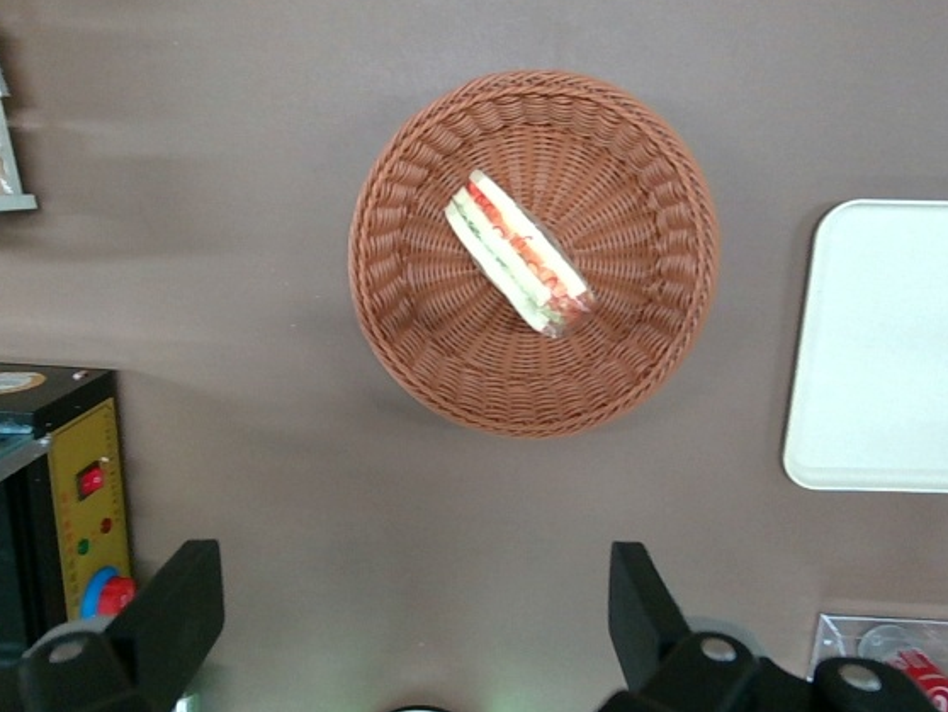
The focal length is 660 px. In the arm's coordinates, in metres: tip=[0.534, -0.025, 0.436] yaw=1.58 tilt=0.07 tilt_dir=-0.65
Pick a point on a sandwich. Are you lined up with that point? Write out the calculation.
Sandwich: at (515, 254)
Spot straight below the gripper: (473, 294)
Gap right in the picture ≈ 0.033 m
Gap up in the picture ≈ 0.043 m
Picture right, in the arm's axes = (cos(yaw), sin(yaw)) = (cos(1.58), sin(1.58)) = (-0.009, 1.000)
Picture up, in the arm's axes = (-sin(yaw), cos(yaw)) = (-1.000, -0.009)
Move = gap right × picture right + gap up × picture up = 0.033 × (-0.009, 1.000) + 0.043 × (-1.000, -0.009) = (-0.043, 0.033) m
New position = tip + move = (0.534, -0.025) + (-0.043, 0.033) = (0.491, 0.008) m
Distance to move = √((-0.043)² + 0.033²) = 0.054 m
Lined up (within 0.02 m)? 0.054 ≥ 0.02, so no
